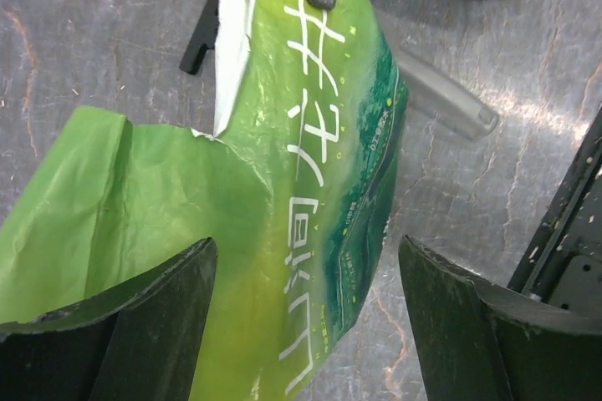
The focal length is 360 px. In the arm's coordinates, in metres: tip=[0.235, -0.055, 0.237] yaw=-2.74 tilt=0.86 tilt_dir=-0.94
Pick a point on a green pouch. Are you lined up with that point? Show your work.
Green pouch: at (276, 185)
Going straight down, the gripper lands at: (364, 208)
Offset right in the image: about -0.014 m
Offset up in the image: about 0.024 m
Image right, in the arm's axes = (cos(yaw), sin(yaw)) = (cos(-2.74), sin(-2.74)) = (-0.920, -0.391)
Image up, in the arm's axes = (-sin(yaw), cos(yaw)) = (0.391, -0.920)
Move = offset right * image right + offset up * image up = -0.014 * (-0.920, -0.391) + 0.024 * (0.391, -0.920) = (0.022, -0.017) m
Goal = tip + move = (0.235, -0.055) + (0.022, -0.017) = (0.257, -0.072) m
Length of the move = sqrt(0.022^2 + (-0.017)^2) = 0.028 m
Lined up (within 0.02 m)? 0.028 >= 0.02, so no
